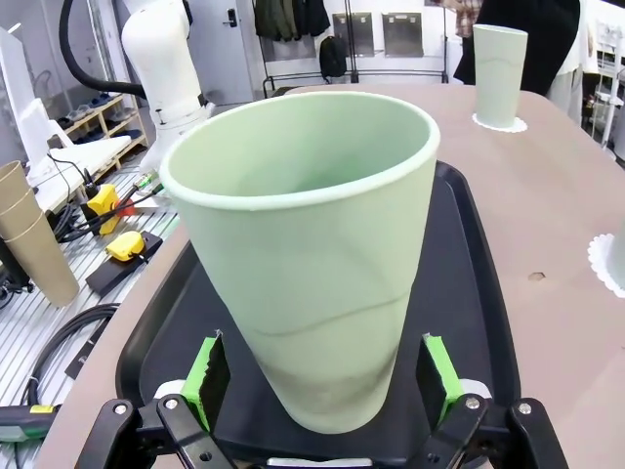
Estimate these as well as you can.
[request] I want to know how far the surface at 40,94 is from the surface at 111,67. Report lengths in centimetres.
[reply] 122.6 cm
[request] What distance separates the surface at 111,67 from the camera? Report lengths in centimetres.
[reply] 316.6 cm
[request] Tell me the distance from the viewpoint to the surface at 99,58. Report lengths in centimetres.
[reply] 283.3 cm
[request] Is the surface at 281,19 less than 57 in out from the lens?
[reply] nope
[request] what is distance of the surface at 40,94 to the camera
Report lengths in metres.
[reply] 2.161 m
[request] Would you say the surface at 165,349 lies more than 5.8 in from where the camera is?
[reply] yep
